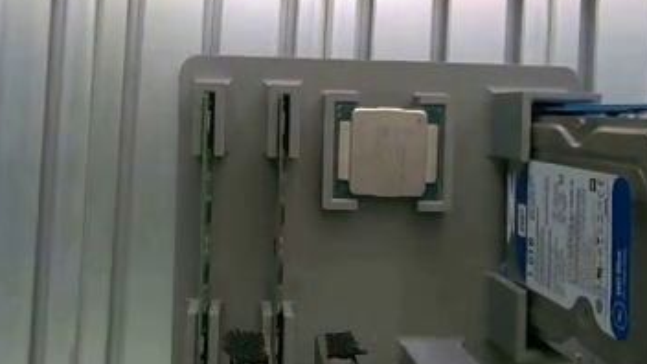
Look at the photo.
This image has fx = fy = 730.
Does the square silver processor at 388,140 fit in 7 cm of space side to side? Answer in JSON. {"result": true}
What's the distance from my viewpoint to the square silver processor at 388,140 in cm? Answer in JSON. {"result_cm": 35.7}
